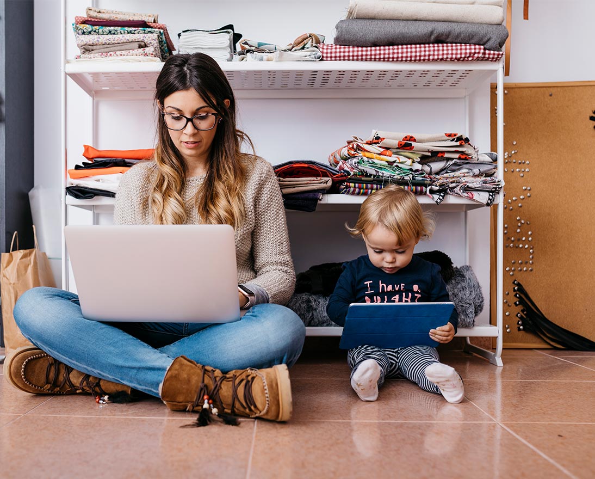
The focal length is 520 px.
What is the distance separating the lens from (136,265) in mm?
1008

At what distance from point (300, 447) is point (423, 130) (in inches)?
57.3

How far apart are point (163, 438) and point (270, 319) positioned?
0.34m

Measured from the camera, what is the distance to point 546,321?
6.53 feet

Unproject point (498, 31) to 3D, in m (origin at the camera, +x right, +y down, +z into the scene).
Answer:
(0.63, -0.65, 1.62)

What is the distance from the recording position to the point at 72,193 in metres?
1.67

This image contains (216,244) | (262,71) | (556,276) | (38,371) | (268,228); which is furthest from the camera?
(556,276)

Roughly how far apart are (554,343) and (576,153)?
74cm

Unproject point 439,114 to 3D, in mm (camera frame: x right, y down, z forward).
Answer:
(550, -485, 2016)

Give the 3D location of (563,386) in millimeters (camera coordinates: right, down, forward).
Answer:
(707, 390, 1381)

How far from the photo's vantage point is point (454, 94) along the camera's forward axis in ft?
6.57

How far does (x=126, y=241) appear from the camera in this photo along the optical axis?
99cm

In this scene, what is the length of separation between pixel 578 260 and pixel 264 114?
134 cm

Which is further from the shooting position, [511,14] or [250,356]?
[511,14]

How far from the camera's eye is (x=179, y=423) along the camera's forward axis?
3.36 ft

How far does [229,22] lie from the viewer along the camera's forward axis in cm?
199

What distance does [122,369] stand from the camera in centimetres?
111

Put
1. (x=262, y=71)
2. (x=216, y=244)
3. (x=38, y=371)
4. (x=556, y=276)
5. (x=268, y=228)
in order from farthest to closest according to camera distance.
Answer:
(x=556, y=276) > (x=262, y=71) > (x=268, y=228) > (x=38, y=371) > (x=216, y=244)

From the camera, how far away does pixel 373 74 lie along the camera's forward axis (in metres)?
1.78

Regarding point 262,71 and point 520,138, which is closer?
point 262,71

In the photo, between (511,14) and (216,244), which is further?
(511,14)

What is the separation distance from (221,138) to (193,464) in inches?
35.9

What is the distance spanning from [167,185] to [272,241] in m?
0.32
